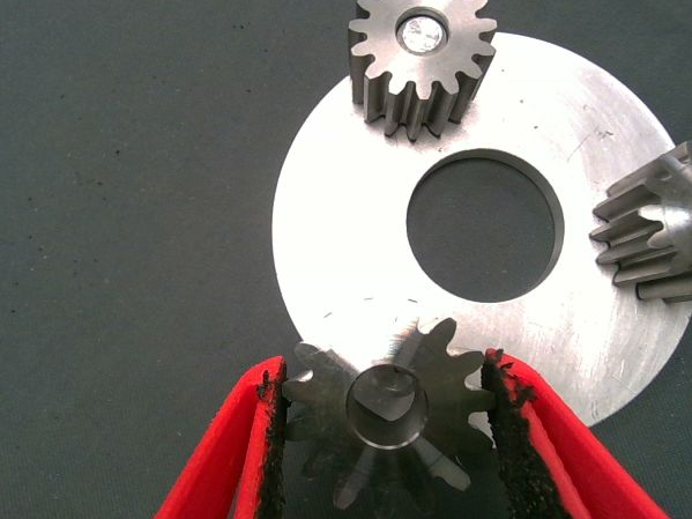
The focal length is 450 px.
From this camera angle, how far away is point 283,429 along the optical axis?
0.277ft

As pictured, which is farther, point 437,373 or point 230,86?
point 230,86

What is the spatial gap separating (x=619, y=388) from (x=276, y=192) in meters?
0.124

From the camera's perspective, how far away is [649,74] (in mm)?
158

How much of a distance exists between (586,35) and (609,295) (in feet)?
0.318

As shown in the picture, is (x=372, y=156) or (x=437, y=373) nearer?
(x=437, y=373)

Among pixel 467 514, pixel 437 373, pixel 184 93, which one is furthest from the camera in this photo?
pixel 184 93

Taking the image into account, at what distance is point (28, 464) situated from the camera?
14.1 cm

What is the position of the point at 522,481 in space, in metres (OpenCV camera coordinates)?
(0.030, 0.038, 0.075)

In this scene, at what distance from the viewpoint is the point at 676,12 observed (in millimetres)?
162

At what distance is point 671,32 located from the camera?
6.32 inches

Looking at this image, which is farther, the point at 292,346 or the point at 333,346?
the point at 292,346

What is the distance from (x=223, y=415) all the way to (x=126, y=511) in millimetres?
94

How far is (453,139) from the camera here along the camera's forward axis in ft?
0.488

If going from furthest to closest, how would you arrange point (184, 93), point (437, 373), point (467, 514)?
point (184, 93)
point (467, 514)
point (437, 373)

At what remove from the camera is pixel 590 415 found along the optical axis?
0.440 ft

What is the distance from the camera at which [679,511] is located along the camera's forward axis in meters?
0.133

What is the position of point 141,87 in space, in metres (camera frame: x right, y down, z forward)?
(-0.075, -0.063, 0.161)

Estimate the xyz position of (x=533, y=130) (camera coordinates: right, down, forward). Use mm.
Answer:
(63, -44, 149)

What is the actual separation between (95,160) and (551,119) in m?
0.160

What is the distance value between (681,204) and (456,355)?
8.0 cm

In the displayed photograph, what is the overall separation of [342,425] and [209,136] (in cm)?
11.5

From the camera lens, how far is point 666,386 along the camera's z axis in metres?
0.140
